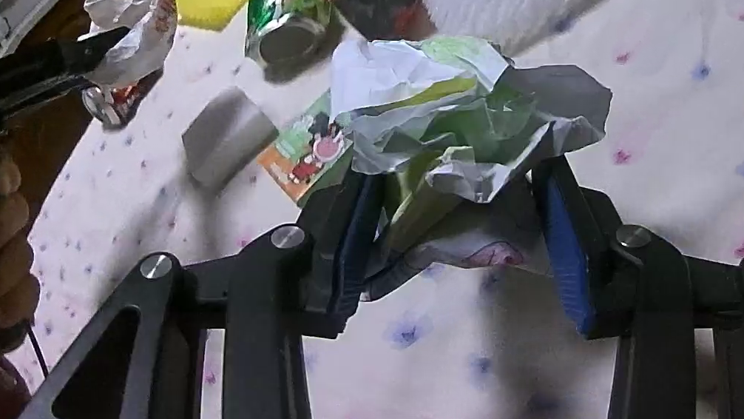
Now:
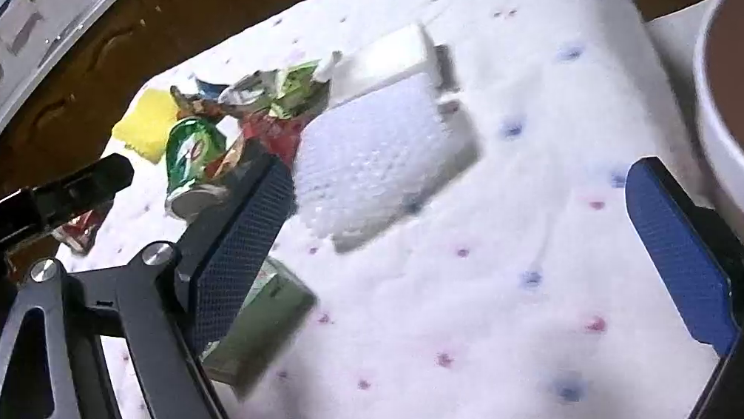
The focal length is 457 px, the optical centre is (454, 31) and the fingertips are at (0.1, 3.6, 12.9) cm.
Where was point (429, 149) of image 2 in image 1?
out of view
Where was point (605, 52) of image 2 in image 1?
out of view
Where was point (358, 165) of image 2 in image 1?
out of view
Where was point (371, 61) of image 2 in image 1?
out of view
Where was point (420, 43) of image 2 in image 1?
out of view
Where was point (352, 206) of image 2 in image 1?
[493, 25]
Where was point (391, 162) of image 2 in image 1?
out of view
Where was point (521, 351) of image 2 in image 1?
[703, 136]
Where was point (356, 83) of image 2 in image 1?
out of view
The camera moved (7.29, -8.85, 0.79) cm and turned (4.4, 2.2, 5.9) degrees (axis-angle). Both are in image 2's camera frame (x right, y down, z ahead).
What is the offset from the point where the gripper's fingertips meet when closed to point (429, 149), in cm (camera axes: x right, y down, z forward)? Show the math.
In image 1: out of view, so can't triangulate
Estimated depth ≈ 24.7 cm
Right of the camera = (x - centre x) · depth / focal length = (429 - 454) · 24.7 / 457 = -1.4 cm
Down from the camera = (y - centre y) · depth / focal length = (149 - 31) · 24.7 / 457 = 6.4 cm
Offset = (right, down, depth) - fingertips = (-1.4, 6.4, 24.7) - (0.1, 3.6, 12.9) = (-1.5, 2.8, 11.8) cm
Would closing now pinch that exact spot? no
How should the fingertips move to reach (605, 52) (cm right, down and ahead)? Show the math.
In image 1: out of view, so can't triangulate
Estimated depth ≈ 27.0 cm
Right of the camera ≈ 9.3 cm
Down from the camera ≈ 1.3 cm
Offset = (right, down, depth) - fingertips = (9.3, 1.3, 27.0) - (0.1, 3.6, 12.9) = (9.2, -2.3, 14.1) cm
Would closing now pinch that exact spot? no
